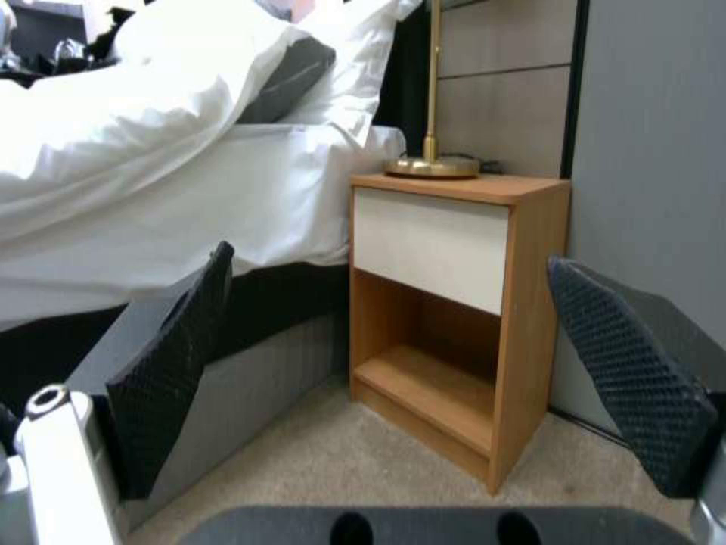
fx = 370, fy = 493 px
spatial distance the spot at pixel x=383, y=225 to the spot at pixel x=705, y=191 (inches): 22.5
the spot at pixel x=383, y=225 z distance from camera (inches): 29.9
camera-to-spot at pixel x=705, y=191 distance (inches): 24.8
